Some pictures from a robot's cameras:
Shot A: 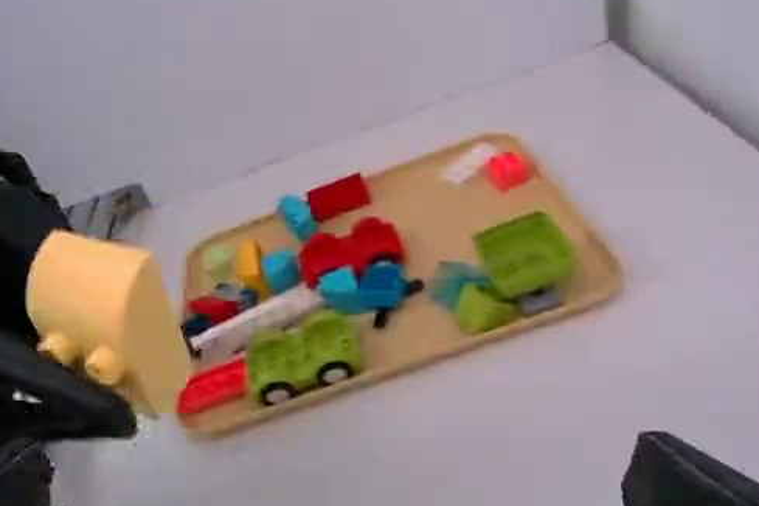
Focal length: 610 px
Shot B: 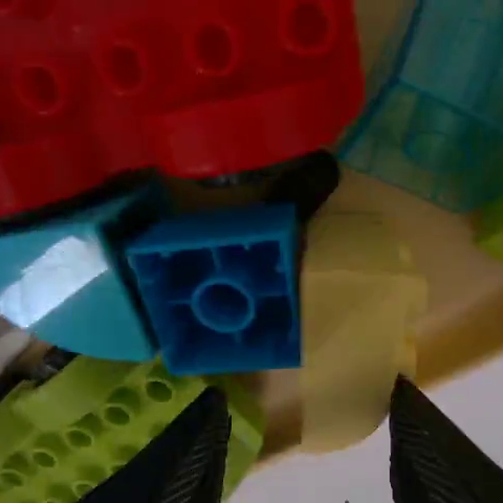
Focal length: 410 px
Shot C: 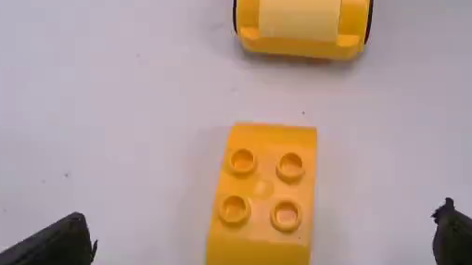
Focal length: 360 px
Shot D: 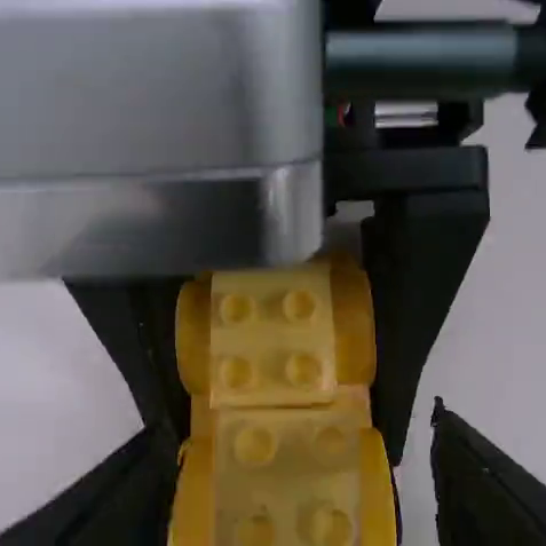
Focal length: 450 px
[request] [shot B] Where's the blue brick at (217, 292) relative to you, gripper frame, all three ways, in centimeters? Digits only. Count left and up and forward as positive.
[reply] +1.9, +2.9, +0.3
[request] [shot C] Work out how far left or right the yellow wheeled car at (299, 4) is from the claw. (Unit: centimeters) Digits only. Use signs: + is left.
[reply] -1.5
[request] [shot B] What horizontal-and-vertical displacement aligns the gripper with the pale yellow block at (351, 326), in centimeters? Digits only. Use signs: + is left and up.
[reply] -0.8, +2.5
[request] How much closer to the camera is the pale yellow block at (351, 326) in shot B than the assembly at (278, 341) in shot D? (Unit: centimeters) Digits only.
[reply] 2.3
